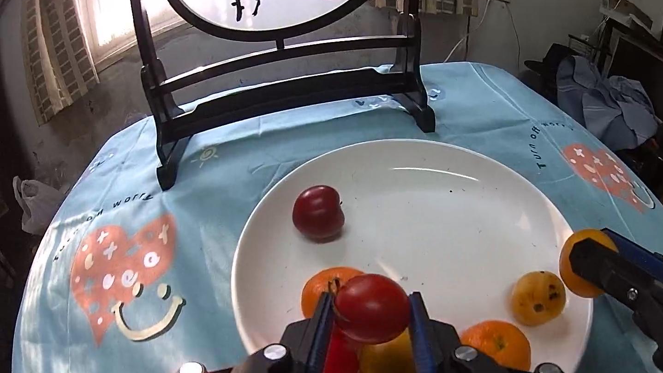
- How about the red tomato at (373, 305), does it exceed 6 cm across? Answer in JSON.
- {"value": false}
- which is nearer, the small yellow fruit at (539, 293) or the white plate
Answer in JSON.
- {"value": "small yellow fruit"}
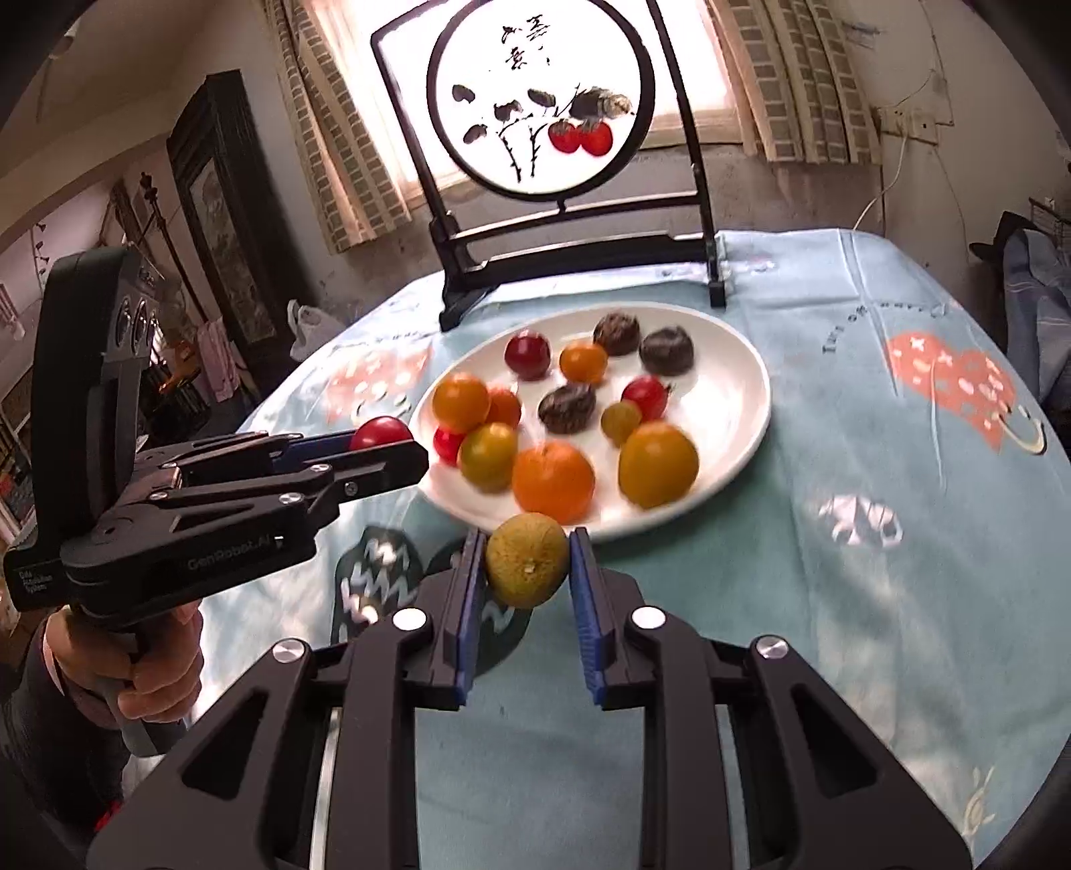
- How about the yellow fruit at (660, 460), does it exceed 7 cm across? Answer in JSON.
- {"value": false}
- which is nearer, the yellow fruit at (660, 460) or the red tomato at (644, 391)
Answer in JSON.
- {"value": "yellow fruit"}
